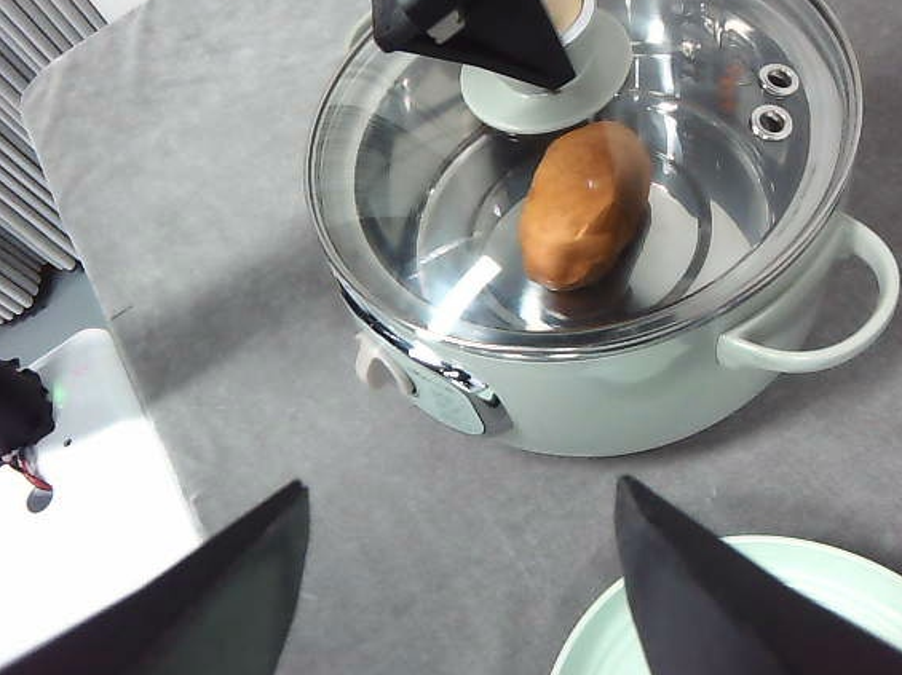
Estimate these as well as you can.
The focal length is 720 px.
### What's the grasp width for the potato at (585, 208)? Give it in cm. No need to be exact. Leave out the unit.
6

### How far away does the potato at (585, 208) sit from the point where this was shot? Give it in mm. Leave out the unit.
340

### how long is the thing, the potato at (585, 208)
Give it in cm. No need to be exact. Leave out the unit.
9

